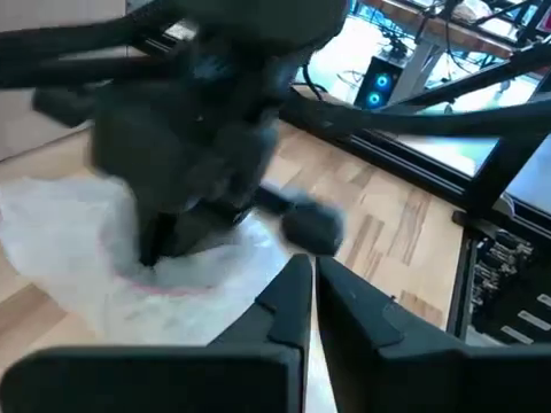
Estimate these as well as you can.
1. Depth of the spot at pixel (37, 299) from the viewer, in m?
0.286
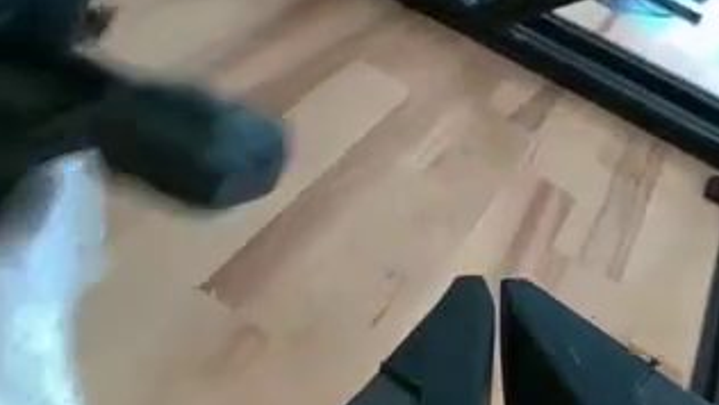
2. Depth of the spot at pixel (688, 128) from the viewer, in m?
0.520
